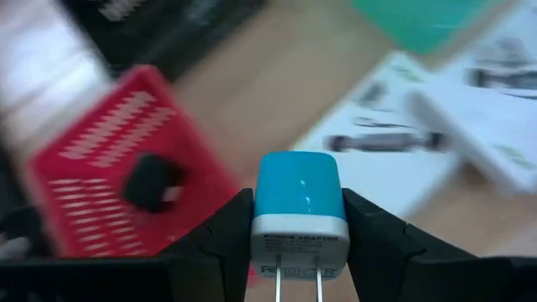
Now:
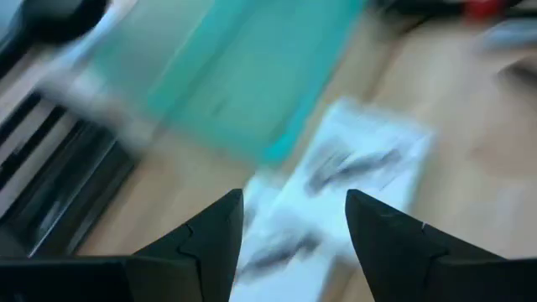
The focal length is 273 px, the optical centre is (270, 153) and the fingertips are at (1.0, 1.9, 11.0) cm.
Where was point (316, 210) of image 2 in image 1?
[471, 110]
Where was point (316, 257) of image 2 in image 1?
[439, 156]
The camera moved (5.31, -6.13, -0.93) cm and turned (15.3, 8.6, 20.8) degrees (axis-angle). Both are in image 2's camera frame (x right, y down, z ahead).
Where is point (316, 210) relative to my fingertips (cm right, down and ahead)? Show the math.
Match in image 1: (471, 110)
Lens distortion: small
Without the rotation = (471, 110) rotated by (-15.3, -8.6, -20.8) degrees = (397, 129)
Shift in x = 397 - 316 = 81 px
Pixels from centre = 397 - 270 = 127 px
Depth = (focal length * move right - pixels from centre * move ahead) / shift = (273 * 5.31 - 127 * (-0.93)) / 81 = (1449.63 - (-118.11)) / 81 = 1567.74 / 81 = 19.4 cm
Right of the camera = (x - centre x) * depth / focal length = (316 - 270) * 19.4 / 273 = 3.3 cm
Down from the camera = (y - centre y) * depth / focal length = (210 - 153) * 19.4 / 273 = 4.1 cm
Offset = (right, down, depth) - fingertips = (3.3, 4.1, 19.4) - (1.0, 1.9, 11.0) = (2.3, 2.2, 8.4) cm
Is that point where the fingertips would close? no
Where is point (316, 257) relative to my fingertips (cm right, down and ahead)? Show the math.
Match in image 1: (439, 156)
Lens distortion: small
Without the rotation = (439, 156) rotated by (-15.3, -8.6, -20.8) degrees = (392, 176)
Shift in y = 176 - 257 = -81 px
Pixels from centre = 176 - 153 = 23 px
Depth = (focal length * move down - pixels from centre * move ahead) / shift = (273 * (-6.13) - 23 * (-0.93)) / (-81) = (-1673.49 - (-21.39)) / (-81) = -1652.1 / (-81) = 20.4 cm
Right of the camera = (x - centre x) * depth / focal length = (316 - 270) * 20.4 / 273 = 3.4 cm
Down from the camera = (y - centre y) * depth / focal length = (257 - 153) * 20.4 / 273 = 7.8 cm
Offset = (right, down, depth) - fingertips = (3.4, 7.8, 20.4) - (1.0, 1.9, 11.0) = (2.4, 5.9, 9.4) cm
Is that point where the fingertips would close? no
